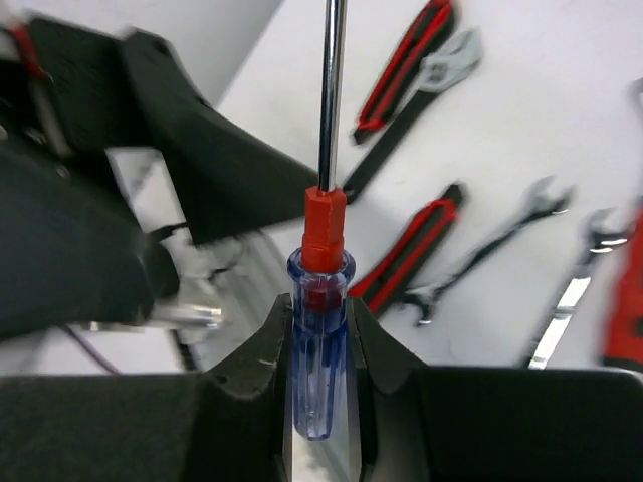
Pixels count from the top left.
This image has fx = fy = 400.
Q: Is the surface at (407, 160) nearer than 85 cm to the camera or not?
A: Yes
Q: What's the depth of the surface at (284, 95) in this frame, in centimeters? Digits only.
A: 49.1
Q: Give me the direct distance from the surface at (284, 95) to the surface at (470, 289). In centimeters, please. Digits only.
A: 33.3
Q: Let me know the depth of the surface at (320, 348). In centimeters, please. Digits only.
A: 12.3
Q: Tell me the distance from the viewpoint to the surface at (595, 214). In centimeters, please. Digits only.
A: 25.7
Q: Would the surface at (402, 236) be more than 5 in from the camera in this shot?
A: Yes
